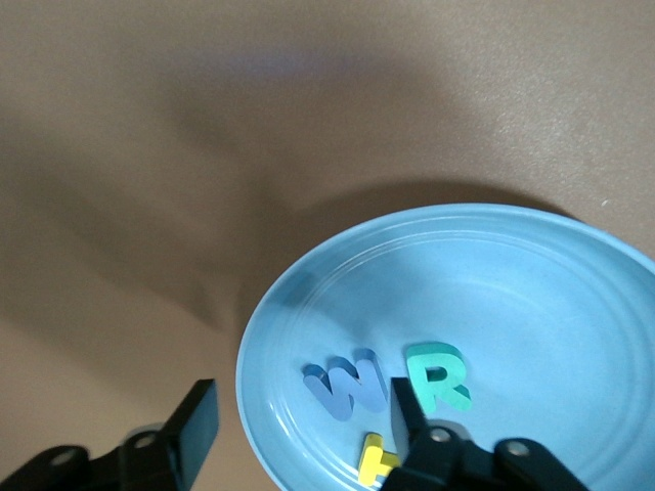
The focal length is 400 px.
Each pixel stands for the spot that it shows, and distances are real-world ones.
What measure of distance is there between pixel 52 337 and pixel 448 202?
0.229 metres

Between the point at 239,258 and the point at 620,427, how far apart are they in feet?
0.621

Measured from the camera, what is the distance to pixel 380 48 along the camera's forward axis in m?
0.144

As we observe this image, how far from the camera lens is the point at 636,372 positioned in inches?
6.57

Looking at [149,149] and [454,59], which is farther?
[149,149]

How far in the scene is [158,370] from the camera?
22.1 centimetres

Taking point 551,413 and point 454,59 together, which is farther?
point 551,413

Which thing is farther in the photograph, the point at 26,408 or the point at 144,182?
the point at 26,408

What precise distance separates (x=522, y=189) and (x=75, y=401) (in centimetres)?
27.6

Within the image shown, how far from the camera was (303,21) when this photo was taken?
0.146 meters

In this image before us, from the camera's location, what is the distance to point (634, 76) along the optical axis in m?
0.134

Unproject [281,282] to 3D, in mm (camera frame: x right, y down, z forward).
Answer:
(-19, 14, 160)

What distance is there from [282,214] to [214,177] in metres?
0.034

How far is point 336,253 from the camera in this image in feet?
0.526

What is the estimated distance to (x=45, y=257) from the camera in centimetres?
20.6

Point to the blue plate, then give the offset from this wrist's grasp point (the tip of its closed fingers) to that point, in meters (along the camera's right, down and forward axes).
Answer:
(532,297), offset (0.096, -0.039, 0.001)

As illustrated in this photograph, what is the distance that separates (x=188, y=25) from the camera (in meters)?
0.153

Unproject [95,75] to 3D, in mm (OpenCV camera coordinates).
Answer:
(-99, -73, 166)
